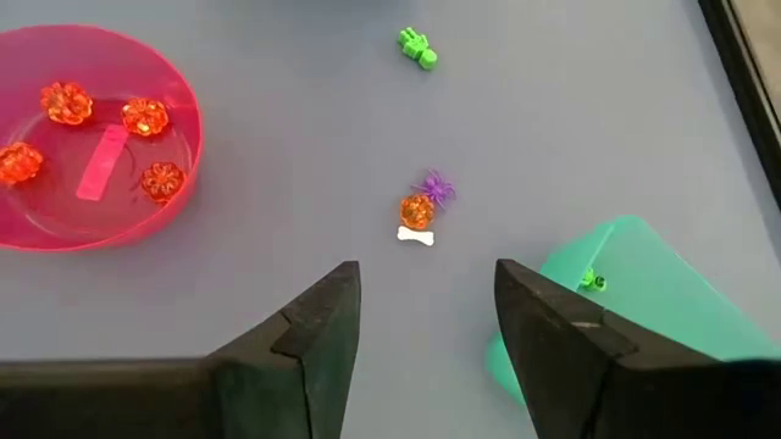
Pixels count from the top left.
The purple spider is positioned to the gripper's right.
The distance separating the white bone from the fingertips is six inches.
To be level with the pink bowl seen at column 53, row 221, the gripper must still advance four inches.
Compared with the jaws, the pink bowl is off to the left.
Measured from the camera, the purple spider is eleven inches away.
